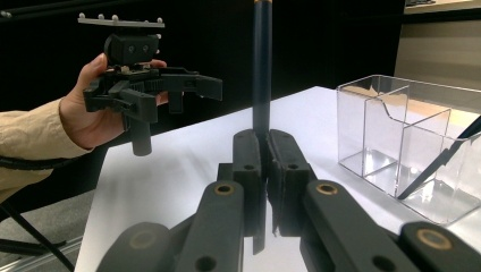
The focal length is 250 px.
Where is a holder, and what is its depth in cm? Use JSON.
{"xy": [381, 104], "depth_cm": 22.3}
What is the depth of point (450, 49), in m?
1.12
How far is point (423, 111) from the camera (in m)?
0.24
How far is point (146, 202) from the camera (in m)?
0.31
